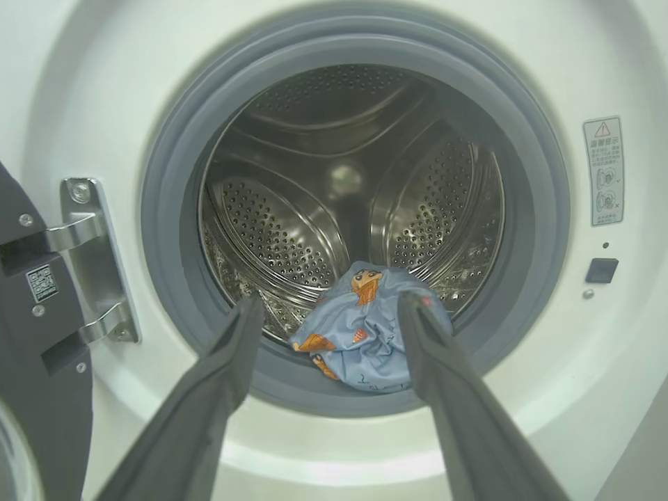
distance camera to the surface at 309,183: 612mm.
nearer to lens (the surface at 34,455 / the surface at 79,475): The surface at 34,455.
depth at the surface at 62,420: 242mm.
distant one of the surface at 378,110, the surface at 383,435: The surface at 378,110.
